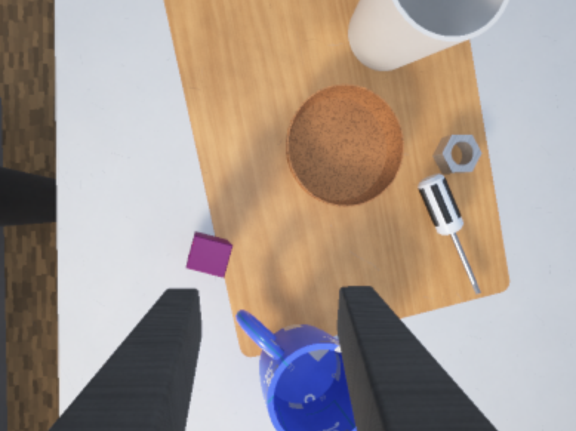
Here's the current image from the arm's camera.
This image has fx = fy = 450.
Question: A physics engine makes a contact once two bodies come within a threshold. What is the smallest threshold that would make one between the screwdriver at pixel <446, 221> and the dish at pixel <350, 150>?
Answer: about 2.8 cm

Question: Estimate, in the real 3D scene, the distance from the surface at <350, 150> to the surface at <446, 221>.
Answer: about 10.1 cm

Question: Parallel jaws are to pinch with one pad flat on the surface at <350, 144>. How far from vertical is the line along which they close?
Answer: about 0 degrees

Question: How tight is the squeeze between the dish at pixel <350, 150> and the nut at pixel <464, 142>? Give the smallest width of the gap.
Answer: about 3.8 cm

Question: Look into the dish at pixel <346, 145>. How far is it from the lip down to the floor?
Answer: about 2.2 cm

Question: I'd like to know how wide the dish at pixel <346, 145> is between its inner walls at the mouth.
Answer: about 9.6 cm

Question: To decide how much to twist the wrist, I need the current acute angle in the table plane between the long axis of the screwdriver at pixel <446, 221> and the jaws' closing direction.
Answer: about 65 degrees

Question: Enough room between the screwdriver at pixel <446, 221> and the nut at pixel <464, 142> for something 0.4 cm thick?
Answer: yes

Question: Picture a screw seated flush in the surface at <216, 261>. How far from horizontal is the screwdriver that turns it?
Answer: about 90 degrees

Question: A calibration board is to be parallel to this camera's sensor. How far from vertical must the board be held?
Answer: about 79 degrees

